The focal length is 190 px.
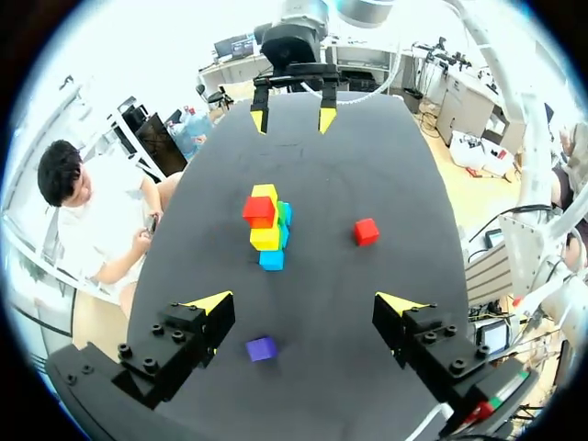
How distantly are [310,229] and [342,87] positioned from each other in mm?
2349

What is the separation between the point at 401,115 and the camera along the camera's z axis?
502mm

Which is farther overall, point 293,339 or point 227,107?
point 227,107

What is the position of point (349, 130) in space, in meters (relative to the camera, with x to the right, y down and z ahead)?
(0.127, -0.258, 0.472)

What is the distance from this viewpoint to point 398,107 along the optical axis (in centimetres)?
53.1

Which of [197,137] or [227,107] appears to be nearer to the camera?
[197,137]

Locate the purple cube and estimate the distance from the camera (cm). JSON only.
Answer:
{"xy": [262, 347], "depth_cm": 22.1}

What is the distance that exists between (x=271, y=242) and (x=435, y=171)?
41.1 cm

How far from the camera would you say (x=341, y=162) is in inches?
16.17

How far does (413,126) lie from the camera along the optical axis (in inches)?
18.40

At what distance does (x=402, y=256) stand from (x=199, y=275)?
1.185 feet

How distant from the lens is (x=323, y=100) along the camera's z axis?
228mm

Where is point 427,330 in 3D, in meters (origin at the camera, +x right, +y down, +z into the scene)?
(0.052, 0.044, 0.059)

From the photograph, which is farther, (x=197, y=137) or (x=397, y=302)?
(x=197, y=137)

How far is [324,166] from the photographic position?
0.409m

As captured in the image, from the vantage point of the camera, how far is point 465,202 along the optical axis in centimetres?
113.8

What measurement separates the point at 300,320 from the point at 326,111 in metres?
0.300

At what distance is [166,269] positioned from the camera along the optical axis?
0.326 meters
